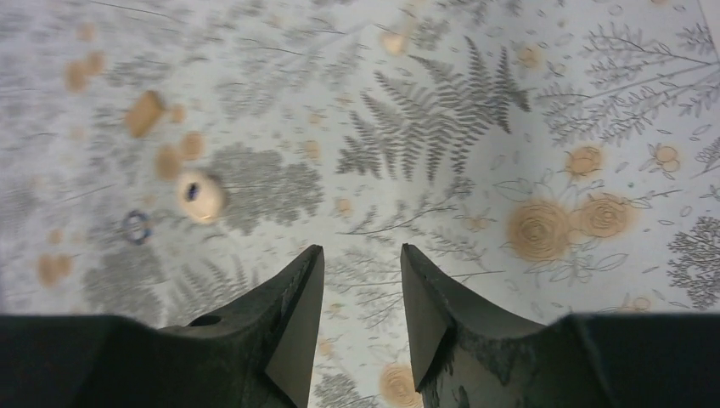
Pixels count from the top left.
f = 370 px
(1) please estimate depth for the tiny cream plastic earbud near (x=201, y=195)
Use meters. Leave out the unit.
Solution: 0.349
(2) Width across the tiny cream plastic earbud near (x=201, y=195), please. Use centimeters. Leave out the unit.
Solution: 5.1
